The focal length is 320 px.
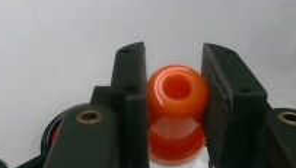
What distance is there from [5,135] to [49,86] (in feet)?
0.174

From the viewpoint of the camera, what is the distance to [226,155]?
0.083 m

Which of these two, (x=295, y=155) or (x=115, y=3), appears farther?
(x=115, y=3)

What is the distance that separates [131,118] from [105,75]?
0.197 metres

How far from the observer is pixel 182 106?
9.7 centimetres

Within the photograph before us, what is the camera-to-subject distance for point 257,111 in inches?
3.14

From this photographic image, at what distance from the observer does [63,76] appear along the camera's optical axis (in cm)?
26.4

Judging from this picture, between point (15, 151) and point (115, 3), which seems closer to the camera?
point (15, 151)

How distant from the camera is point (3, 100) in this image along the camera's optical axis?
0.782ft

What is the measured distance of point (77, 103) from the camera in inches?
9.69

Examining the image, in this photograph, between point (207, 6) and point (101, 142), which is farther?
point (207, 6)

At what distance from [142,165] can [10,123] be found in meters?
0.172

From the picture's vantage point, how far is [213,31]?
1.121ft

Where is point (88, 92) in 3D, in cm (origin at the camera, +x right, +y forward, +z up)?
(-4.8, 25.5, -0.7)

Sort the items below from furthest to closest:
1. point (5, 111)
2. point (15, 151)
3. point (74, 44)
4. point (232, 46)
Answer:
point (232, 46) → point (74, 44) → point (5, 111) → point (15, 151)

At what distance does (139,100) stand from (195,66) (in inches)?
8.84

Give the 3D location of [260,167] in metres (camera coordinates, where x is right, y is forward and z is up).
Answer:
(0.028, 0.077, -0.021)

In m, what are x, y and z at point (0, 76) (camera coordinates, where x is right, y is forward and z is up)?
(-0.118, 0.256, 0.006)

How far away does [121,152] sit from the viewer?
8.1cm

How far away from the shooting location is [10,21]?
0.309m

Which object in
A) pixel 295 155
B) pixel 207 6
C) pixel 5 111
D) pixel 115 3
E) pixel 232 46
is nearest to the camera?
pixel 295 155

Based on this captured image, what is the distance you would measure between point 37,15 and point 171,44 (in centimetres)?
13.7

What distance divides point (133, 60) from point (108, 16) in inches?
9.89
